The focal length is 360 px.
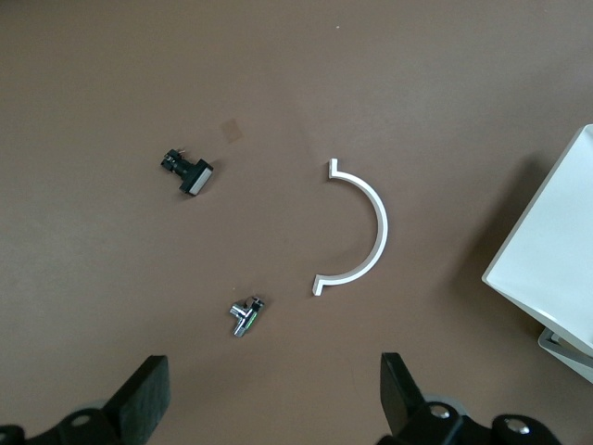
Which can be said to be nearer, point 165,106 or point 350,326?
point 165,106

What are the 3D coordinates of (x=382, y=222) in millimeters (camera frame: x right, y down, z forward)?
(119, -7, 515)

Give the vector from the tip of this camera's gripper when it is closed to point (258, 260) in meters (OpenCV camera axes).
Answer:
(-0.047, -0.014, 0.351)

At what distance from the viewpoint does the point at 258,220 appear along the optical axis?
0.513 metres

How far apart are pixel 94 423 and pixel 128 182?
44.7cm

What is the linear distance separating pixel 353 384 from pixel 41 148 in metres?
0.552

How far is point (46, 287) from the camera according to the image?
0.488 metres

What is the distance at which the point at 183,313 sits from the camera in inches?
19.96

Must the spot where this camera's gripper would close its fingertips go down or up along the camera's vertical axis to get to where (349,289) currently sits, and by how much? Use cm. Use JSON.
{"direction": "down", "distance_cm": 3.0}

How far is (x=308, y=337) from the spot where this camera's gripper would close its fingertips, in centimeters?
37.5

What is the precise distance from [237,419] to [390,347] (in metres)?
0.248

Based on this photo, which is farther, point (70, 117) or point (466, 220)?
point (466, 220)

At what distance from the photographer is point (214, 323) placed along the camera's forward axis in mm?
512

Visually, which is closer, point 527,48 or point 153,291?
point 153,291

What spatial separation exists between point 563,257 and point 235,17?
21.80 inches

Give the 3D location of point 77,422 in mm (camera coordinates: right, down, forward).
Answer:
(-63, 56, 101)

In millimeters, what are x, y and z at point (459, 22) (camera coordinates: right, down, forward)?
(239, -305, 532)

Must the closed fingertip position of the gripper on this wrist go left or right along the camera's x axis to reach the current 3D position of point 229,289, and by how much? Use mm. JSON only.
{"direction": "left", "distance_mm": 90}

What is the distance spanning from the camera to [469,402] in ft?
1.815

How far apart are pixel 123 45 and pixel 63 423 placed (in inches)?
20.53

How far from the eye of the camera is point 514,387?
559 millimetres

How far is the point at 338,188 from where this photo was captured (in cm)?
52.3

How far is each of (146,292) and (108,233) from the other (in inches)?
3.83

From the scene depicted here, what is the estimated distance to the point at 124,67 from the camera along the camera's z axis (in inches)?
19.27

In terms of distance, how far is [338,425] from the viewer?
0.534 meters
